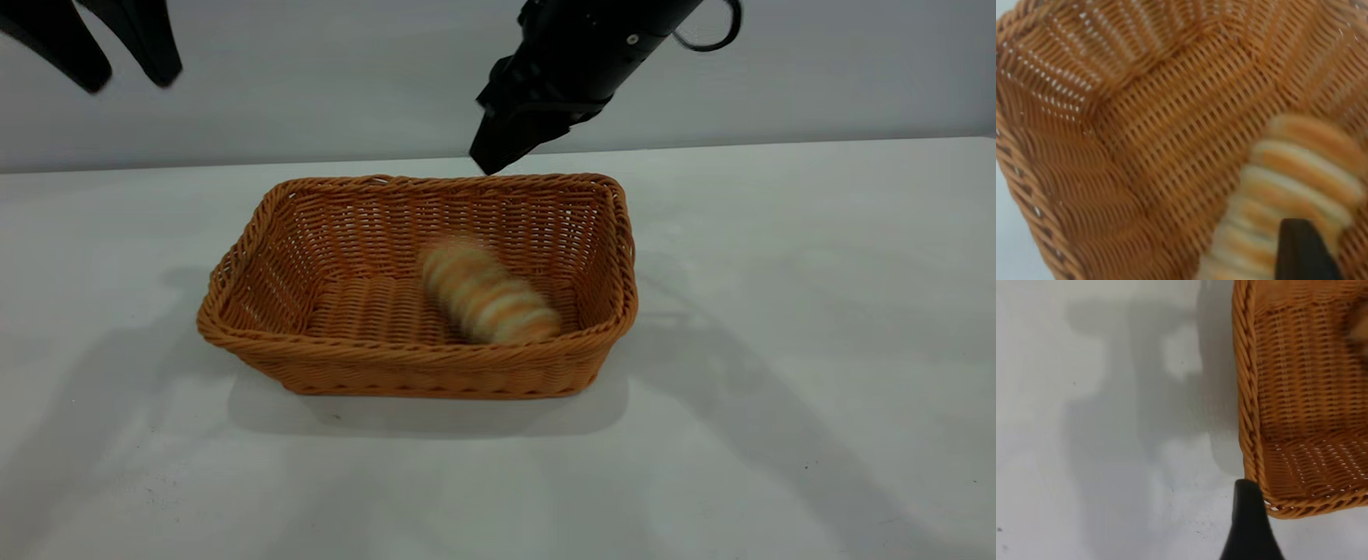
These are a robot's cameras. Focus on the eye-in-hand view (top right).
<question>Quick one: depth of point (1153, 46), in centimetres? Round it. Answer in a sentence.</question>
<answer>In this image, the depth of point (1153, 46) is roughly 30 centimetres.</answer>
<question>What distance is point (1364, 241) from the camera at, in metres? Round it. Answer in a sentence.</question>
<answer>The camera is separated from point (1364, 241) by 0.26 metres.</answer>
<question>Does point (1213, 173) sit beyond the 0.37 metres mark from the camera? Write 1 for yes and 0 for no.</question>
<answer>0</answer>
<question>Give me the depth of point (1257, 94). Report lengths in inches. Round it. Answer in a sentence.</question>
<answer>The camera sees point (1257, 94) at a depth of 11 inches.</answer>
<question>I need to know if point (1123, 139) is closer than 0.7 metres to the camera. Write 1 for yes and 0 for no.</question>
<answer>1</answer>
